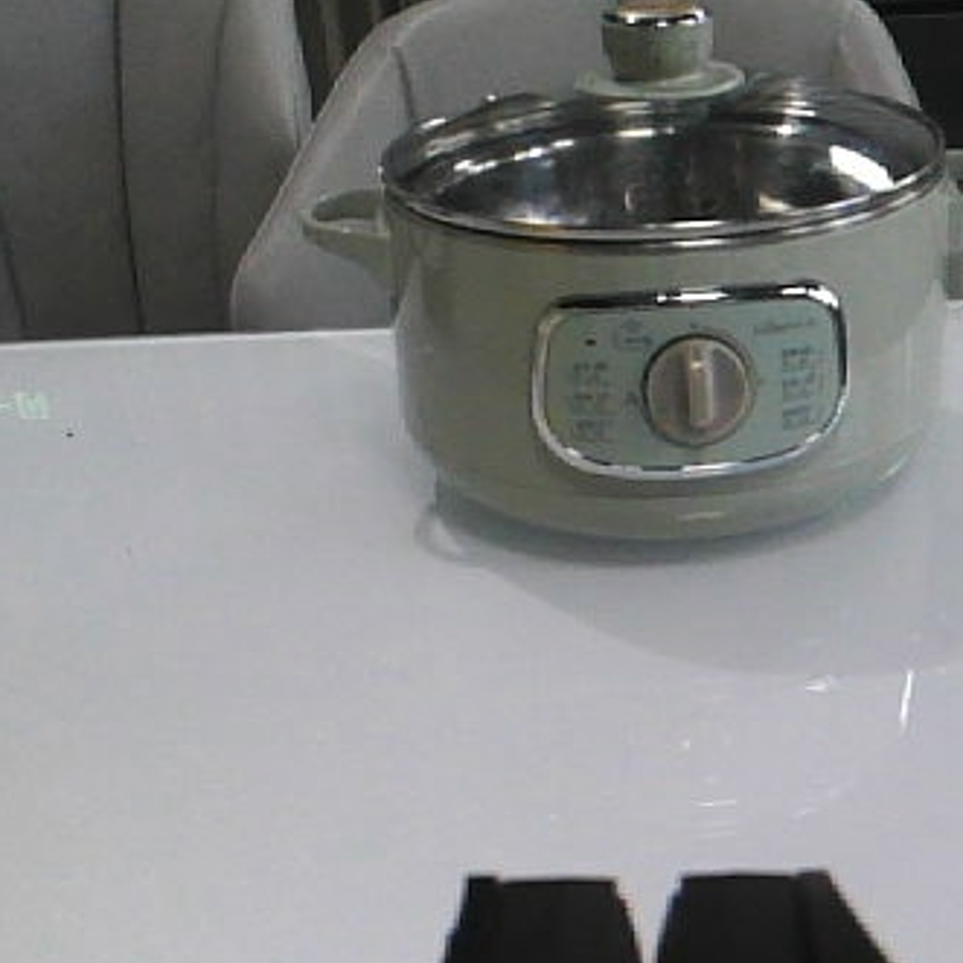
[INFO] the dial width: 4 centimetres
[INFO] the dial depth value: 53 centimetres
